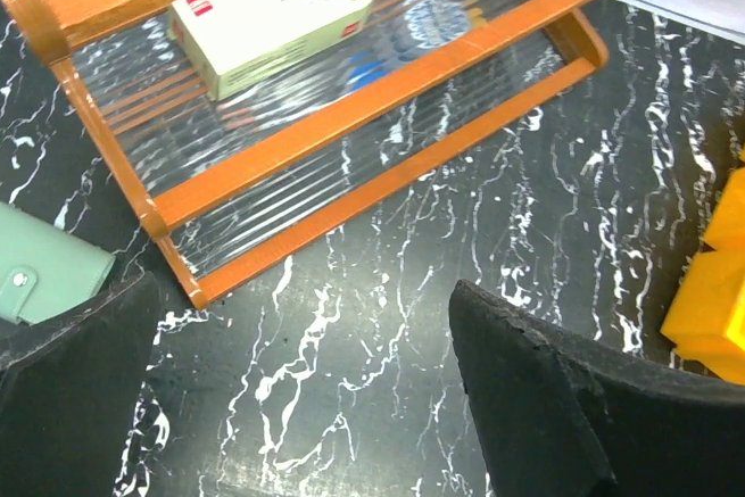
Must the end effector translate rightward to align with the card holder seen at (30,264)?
no
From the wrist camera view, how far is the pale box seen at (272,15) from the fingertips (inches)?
~7.5 in
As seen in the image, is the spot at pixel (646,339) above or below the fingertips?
below
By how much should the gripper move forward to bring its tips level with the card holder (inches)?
~5.7 in
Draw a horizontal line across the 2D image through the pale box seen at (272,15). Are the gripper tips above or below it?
below
